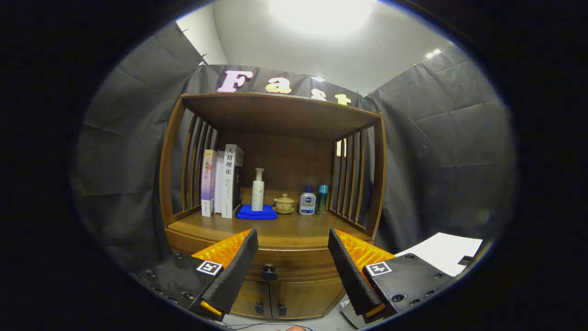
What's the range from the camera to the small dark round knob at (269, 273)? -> 24.1cm
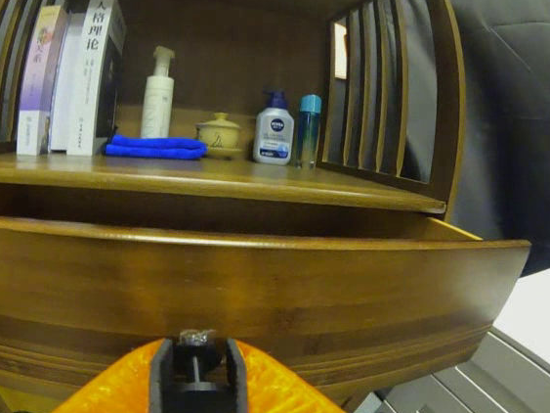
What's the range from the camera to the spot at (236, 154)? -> 50.8cm
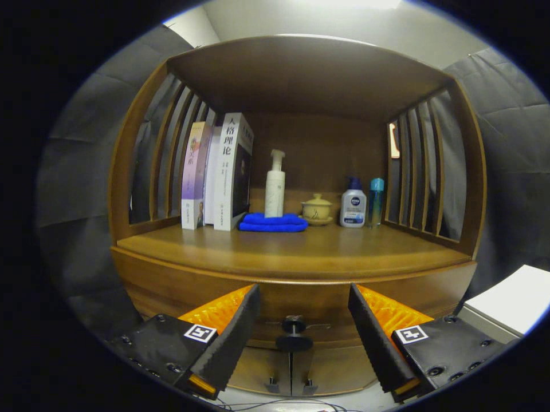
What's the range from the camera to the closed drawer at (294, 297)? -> 16.4cm
